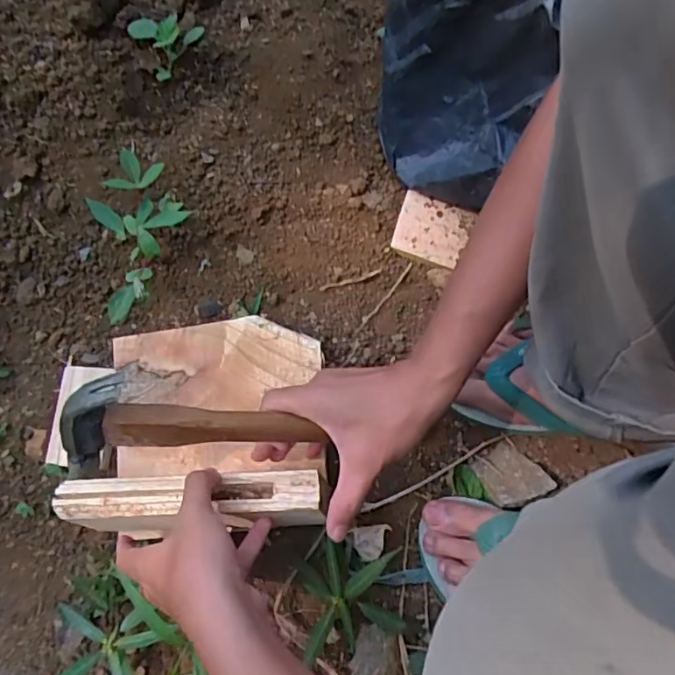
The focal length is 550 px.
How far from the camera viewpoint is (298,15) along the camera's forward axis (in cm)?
62.0

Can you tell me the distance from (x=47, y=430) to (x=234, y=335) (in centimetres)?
22.4

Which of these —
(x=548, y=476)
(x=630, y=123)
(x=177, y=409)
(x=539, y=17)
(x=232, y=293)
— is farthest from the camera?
(x=232, y=293)

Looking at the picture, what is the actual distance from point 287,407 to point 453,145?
1.071 ft

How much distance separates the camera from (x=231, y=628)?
1.000ft

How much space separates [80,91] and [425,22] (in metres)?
0.36

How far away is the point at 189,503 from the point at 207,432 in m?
0.05

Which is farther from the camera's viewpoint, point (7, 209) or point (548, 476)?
point (7, 209)

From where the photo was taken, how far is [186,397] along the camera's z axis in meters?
0.52

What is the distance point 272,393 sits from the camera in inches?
16.48

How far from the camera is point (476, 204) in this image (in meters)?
0.55

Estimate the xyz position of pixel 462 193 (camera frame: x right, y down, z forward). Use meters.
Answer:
(0.122, -0.142, 0.553)

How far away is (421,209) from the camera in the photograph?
0.59 metres

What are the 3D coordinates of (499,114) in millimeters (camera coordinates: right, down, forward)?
(153, -213, 534)

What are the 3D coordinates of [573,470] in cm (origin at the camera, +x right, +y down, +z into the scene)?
(21.9, 12.4, 53.2)

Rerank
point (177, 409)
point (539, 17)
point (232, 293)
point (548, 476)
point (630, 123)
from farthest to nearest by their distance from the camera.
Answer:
1. point (232, 293)
2. point (548, 476)
3. point (539, 17)
4. point (177, 409)
5. point (630, 123)

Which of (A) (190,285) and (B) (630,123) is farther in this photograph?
(A) (190,285)

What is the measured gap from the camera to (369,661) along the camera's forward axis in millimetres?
440

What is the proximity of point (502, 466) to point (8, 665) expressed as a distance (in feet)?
1.60

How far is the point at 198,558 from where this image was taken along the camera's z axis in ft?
1.10

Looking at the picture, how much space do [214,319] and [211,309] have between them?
1.1 cm

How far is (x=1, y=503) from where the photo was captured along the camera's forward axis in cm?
53.0
